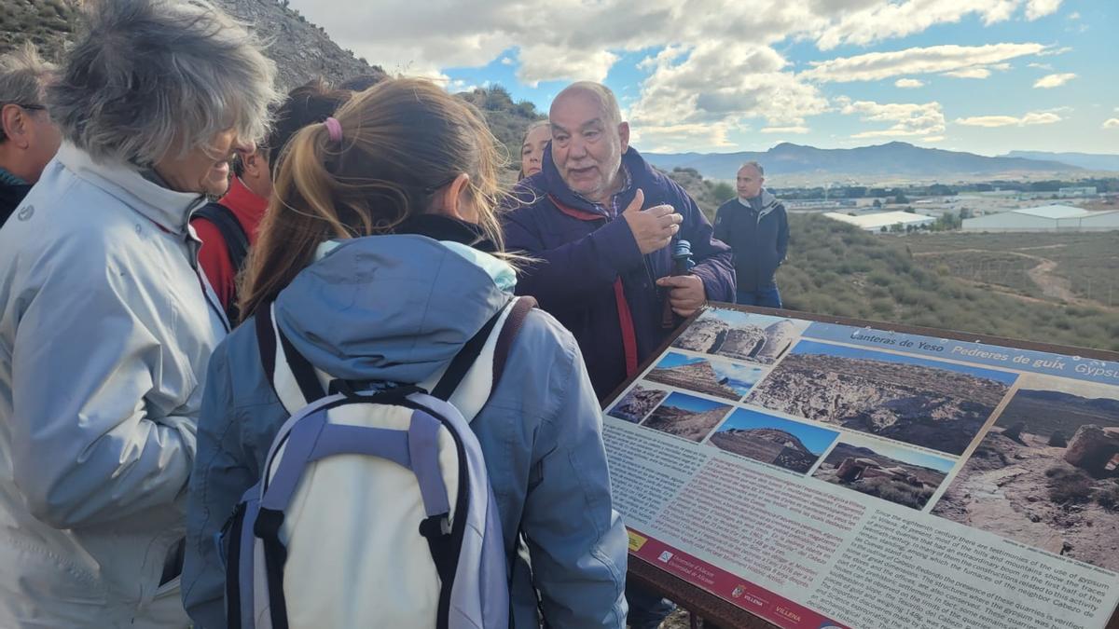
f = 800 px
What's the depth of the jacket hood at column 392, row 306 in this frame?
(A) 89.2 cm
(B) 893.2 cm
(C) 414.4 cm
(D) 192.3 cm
A
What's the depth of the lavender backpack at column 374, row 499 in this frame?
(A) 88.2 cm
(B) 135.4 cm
A
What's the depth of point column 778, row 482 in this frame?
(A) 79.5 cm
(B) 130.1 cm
B
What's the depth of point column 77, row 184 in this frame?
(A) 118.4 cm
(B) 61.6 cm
A
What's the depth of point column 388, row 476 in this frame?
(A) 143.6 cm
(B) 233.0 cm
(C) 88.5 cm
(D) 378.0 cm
C
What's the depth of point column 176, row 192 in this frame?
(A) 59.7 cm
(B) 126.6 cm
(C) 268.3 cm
B
